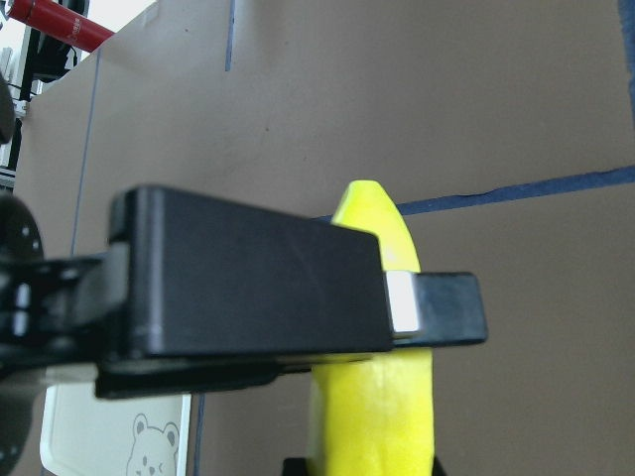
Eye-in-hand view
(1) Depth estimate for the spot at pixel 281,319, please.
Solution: 62 mm.
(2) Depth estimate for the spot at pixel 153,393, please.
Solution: 83 mm.
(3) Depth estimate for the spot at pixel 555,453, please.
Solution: 261 mm.
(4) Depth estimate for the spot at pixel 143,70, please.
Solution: 706 mm.
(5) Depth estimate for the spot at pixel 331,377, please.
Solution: 103 mm.
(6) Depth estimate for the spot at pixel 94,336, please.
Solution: 58 mm.
